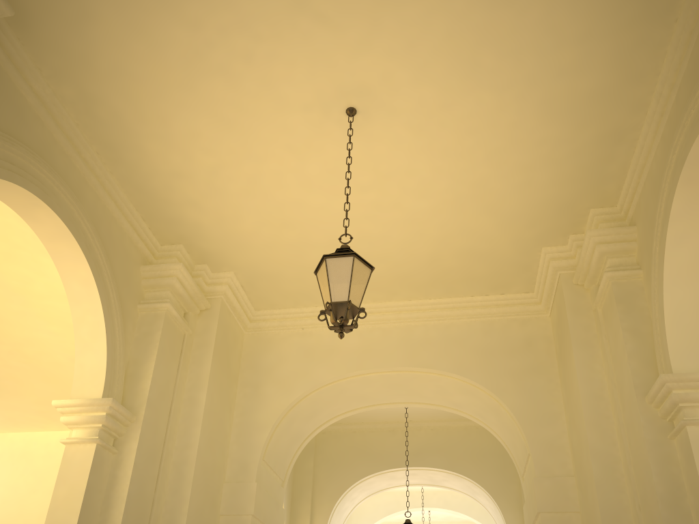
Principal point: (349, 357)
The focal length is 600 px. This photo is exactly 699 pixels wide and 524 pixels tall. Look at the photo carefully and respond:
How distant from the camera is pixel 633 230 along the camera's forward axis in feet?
21.3

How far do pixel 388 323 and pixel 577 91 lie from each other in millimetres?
4056

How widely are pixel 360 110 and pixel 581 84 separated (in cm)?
204

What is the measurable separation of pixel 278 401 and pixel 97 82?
14.8 ft

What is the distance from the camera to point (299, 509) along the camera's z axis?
12187 millimetres

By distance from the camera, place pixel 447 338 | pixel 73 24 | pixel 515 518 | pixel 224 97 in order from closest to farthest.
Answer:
pixel 73 24, pixel 224 97, pixel 447 338, pixel 515 518

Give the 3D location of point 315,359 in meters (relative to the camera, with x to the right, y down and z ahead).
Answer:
(-0.50, 0.03, 8.69)

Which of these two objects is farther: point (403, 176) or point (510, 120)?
point (403, 176)

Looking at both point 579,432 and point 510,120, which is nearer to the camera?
point 510,120

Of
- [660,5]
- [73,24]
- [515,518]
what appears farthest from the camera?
[515,518]

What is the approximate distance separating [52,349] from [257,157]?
6.29m

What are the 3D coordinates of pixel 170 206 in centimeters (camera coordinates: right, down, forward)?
(-211, -178, 706)

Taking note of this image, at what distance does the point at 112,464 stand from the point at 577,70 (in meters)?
5.99

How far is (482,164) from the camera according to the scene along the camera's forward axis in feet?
20.8

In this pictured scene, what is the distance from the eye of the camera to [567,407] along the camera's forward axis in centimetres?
748

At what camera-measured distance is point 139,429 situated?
6.57 meters

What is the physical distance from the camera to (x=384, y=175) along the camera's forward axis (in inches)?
257

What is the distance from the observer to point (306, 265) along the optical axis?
7979 millimetres

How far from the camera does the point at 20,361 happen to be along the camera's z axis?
1101 cm

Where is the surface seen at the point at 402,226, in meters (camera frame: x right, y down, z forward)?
(0.64, -1.59, 7.23)

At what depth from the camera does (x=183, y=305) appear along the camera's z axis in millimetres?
7811

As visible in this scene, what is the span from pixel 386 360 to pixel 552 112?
3.91 m

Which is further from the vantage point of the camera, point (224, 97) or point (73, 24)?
point (224, 97)
